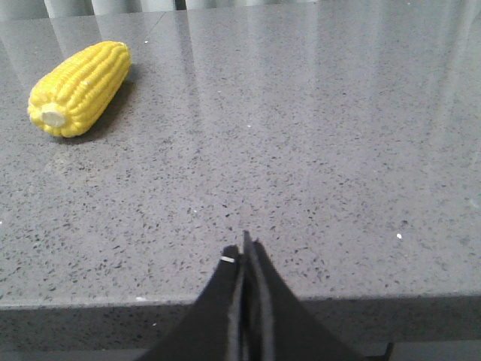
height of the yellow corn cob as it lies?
I'd say 4.7cm.

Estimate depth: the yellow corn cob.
It's 27.6cm away.

